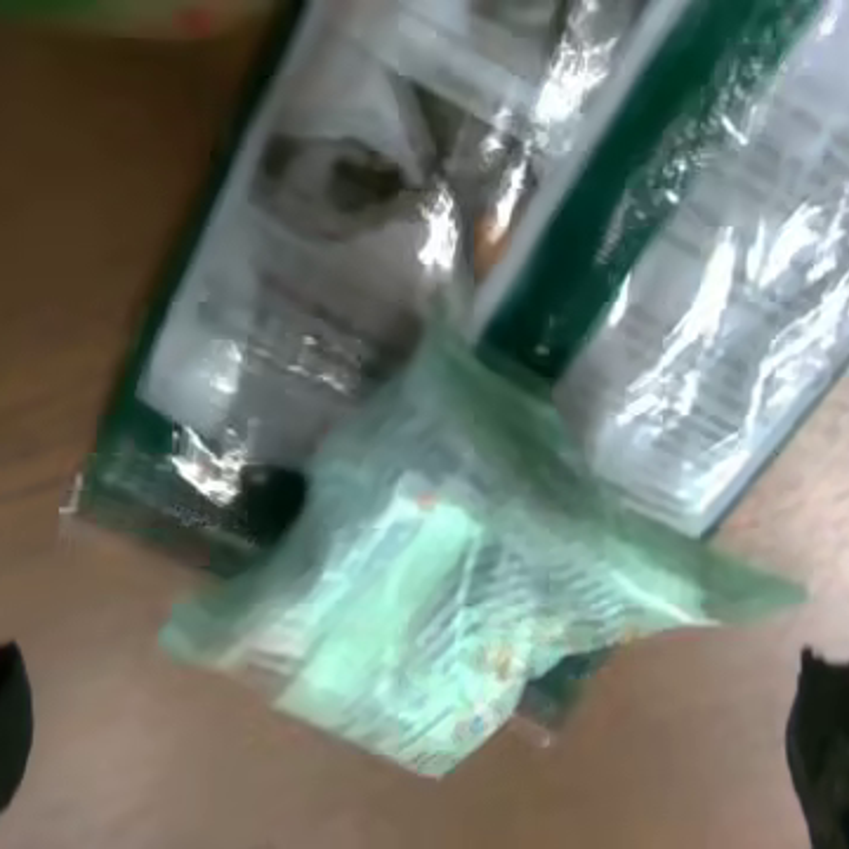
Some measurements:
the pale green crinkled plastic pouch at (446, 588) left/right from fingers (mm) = 10 to the right
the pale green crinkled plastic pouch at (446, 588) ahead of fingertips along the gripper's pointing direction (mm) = 46
